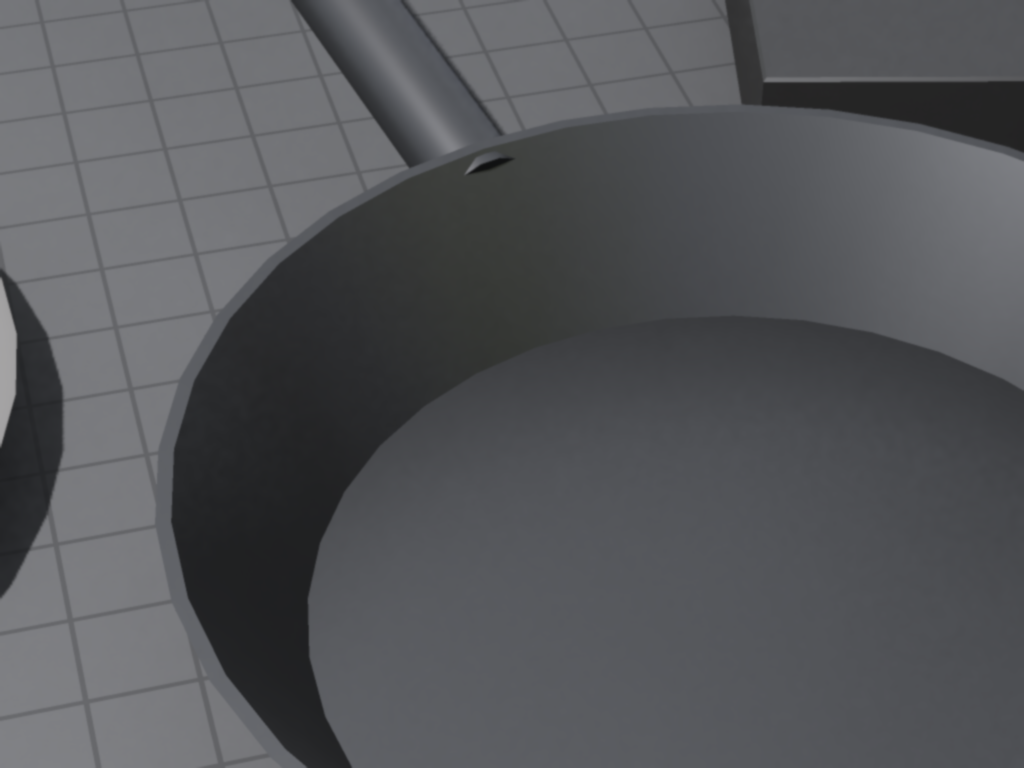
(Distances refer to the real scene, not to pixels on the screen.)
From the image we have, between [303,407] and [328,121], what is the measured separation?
0.460 ft

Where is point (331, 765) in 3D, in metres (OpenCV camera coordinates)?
(-0.033, 0.070, 0.437)

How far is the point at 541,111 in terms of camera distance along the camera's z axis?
63.1cm

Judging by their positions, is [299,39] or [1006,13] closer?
[1006,13]

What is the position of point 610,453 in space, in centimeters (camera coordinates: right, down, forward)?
(2.2, 1.5, 52.4)

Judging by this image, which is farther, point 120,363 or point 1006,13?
point 1006,13

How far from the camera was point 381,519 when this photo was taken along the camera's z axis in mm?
508

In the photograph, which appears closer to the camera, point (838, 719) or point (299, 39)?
point (838, 719)

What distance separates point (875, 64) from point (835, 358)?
0.085 meters

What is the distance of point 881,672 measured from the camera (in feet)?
1.561

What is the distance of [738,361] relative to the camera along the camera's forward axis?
54.8 centimetres

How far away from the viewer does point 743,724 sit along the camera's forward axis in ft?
1.527

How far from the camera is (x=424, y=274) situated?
535 mm

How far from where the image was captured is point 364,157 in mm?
614

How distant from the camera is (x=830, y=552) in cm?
50.1

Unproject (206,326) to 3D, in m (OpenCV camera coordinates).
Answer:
(-0.072, -0.013, 0.562)

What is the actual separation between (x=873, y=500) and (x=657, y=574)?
5.2 centimetres

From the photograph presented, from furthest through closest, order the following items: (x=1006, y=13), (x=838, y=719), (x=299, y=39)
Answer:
(x=299, y=39), (x=1006, y=13), (x=838, y=719)

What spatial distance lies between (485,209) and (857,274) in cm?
8.8

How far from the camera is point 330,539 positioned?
50.3 centimetres

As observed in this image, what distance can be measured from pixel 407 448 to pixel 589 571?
0.054 meters

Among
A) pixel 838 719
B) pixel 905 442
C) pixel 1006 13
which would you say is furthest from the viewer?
pixel 1006 13

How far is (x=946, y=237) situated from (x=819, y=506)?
7.7 centimetres
